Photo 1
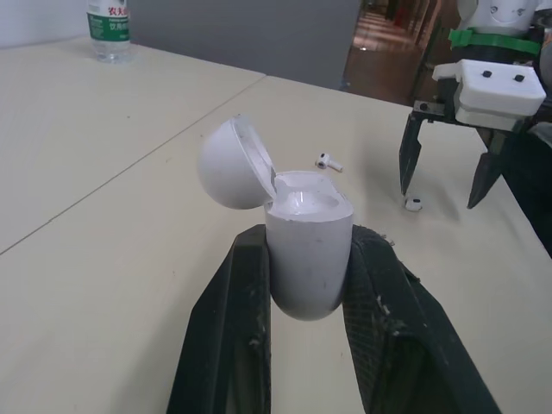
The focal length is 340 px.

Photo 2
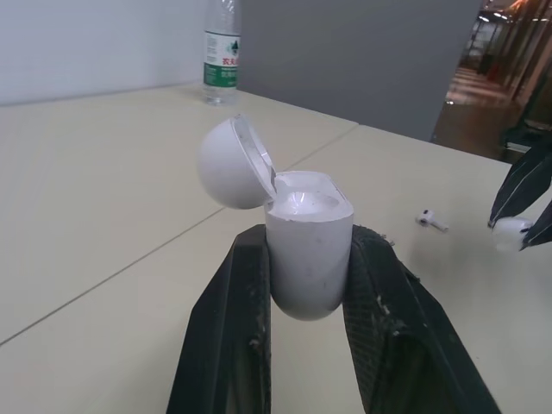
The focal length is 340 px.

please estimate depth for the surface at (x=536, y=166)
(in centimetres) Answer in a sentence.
In this image, the depth of the surface at (x=536, y=166) is roughly 18.0 cm.

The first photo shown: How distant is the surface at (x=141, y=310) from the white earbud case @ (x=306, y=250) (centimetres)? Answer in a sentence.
The Euclidean distance from the white earbud case @ (x=306, y=250) to the surface at (x=141, y=310) measures 16.4 cm.

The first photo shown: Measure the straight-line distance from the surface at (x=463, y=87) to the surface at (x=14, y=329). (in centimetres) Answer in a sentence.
Measured point to point, the surface at (x=463, y=87) and the surface at (x=14, y=329) are 30.6 cm apart.

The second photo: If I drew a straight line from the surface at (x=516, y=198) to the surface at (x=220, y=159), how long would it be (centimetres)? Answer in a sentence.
Going straight from the surface at (x=516, y=198) to the surface at (x=220, y=159) covers 17.2 cm.

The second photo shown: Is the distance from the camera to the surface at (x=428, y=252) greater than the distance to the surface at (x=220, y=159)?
yes

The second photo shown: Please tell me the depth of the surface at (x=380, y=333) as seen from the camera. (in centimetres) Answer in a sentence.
The camera is separated from the surface at (x=380, y=333) by 6.3 cm.

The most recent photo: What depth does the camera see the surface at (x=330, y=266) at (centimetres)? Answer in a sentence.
Along the camera's viewing axis, the surface at (x=330, y=266) is 7.5 cm out.

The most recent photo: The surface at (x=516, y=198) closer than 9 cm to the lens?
no

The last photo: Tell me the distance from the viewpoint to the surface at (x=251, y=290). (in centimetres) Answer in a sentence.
The surface at (x=251, y=290) lies at roughly 6.5 cm from the camera.

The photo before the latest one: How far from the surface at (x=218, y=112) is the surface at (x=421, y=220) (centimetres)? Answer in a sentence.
The real-world distance between the surface at (x=421, y=220) and the surface at (x=218, y=112) is approximately 30.1 cm.

